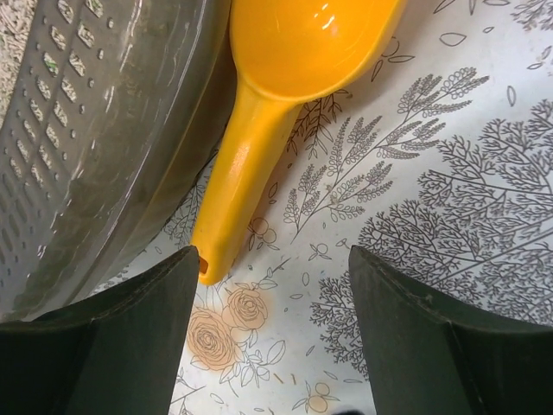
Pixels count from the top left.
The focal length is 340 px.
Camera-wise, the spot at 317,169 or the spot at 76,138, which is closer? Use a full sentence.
Between the spot at 317,169 and the spot at 76,138, the one more in the foreground is the spot at 76,138.

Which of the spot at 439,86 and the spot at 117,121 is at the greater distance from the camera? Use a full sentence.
Of the spot at 439,86 and the spot at 117,121, the more remote from the camera is the spot at 439,86.

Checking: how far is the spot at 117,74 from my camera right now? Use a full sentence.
Along the camera's viewing axis, the spot at 117,74 is 4.3in out.

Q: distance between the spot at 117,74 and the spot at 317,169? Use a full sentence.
From the spot at 117,74 to the spot at 317,169 it is 3.8in.

